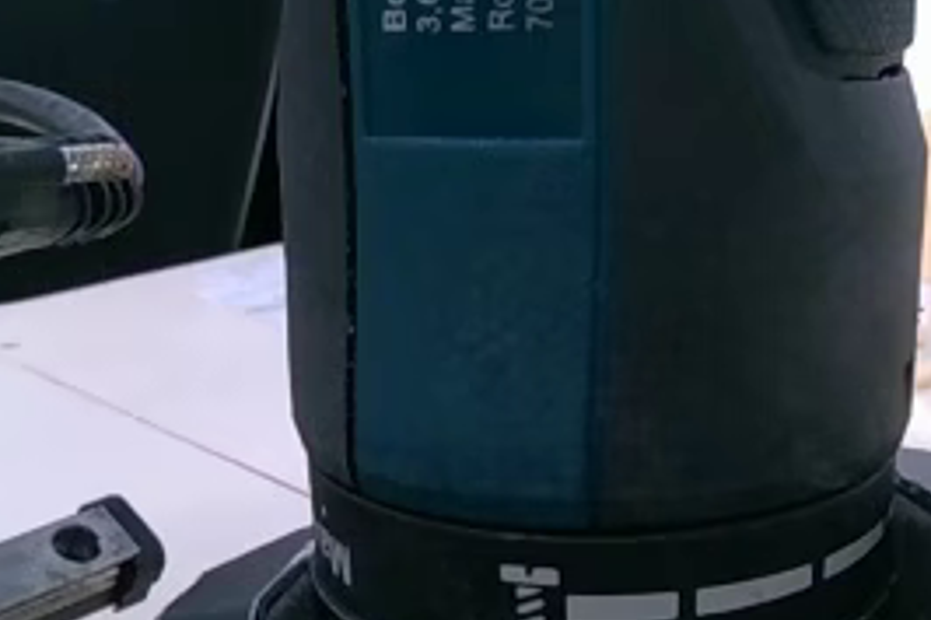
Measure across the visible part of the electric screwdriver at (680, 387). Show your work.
Physical span ~ 3.5 cm
Edges: (295, 387), (908, 387)
Span in the image = 908 - 295 = 613 px
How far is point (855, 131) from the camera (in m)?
0.070
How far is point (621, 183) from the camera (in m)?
0.067
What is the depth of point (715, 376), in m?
0.071
